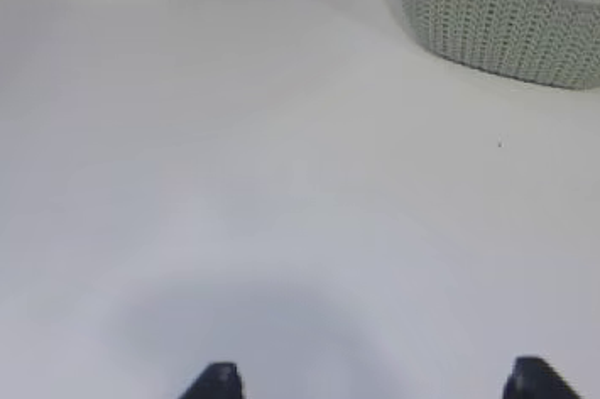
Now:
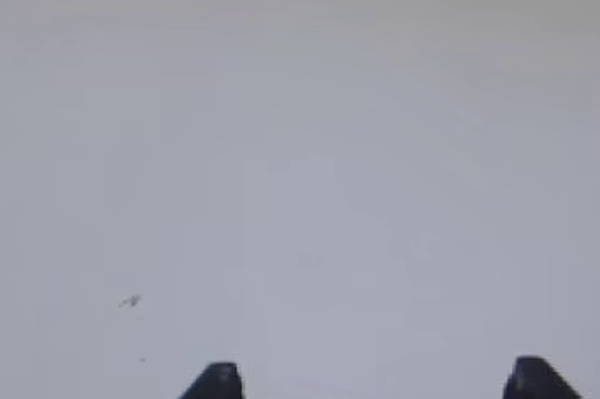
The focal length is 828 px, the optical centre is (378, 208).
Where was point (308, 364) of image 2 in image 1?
out of view
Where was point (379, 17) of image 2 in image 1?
[486, 238]
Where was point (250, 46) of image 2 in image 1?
[336, 273]
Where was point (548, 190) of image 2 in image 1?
out of view
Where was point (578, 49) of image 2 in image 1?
out of view
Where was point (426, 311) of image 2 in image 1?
out of view
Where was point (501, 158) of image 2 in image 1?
out of view
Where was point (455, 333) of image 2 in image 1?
out of view
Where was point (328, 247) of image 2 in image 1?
out of view
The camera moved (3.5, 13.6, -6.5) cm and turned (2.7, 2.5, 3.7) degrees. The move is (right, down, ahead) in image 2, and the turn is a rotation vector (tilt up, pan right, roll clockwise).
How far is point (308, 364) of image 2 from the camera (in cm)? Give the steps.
In image 1: out of view, so can't triangulate
Estimated depth ≈ 34.1 cm
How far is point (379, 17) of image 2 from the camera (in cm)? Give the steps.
In image 1: (486, 238)
Lens distortion: small
With the camera's turn undone = (486, 238) rotated by (-2.7, -2.5, -3.7) degrees = (453, 271)
Disparity in y = 271 - 17 = 254 px
Pixels from centre = 271 - 208 = 63 px
Depth = (focal length × move down - pixels from centre × move ahead) / disparity = (828 × 13.6 - 63 × (-6.5)) / 254 = (11260.8 - (-409.5)) / 254 = 11670.3 / 254 = 45.9 cm
